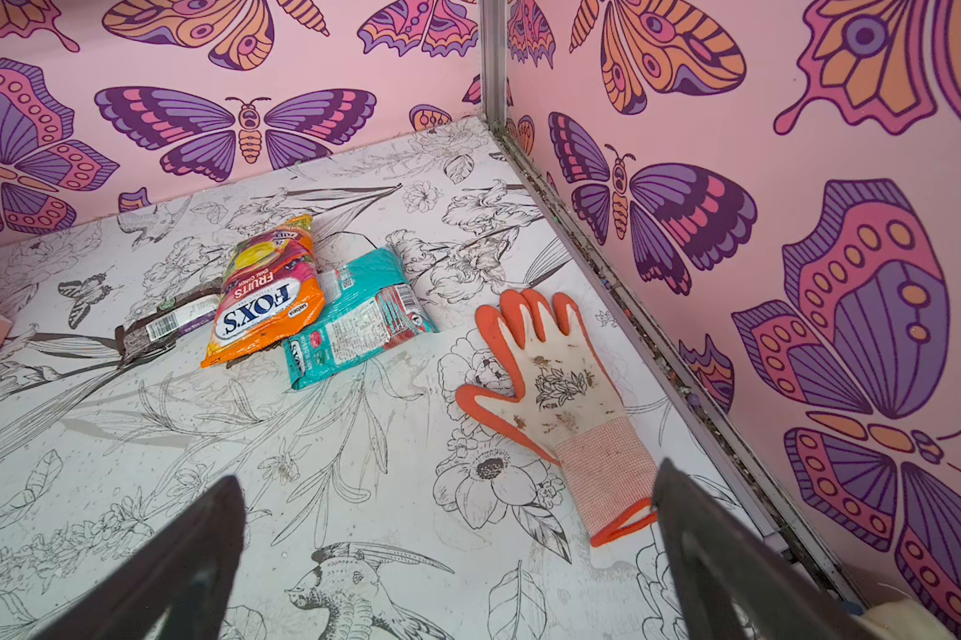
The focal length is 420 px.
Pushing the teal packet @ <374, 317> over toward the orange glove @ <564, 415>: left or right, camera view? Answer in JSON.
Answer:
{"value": "right"}
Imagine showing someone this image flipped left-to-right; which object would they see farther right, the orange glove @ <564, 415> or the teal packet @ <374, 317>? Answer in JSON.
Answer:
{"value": "the teal packet"}
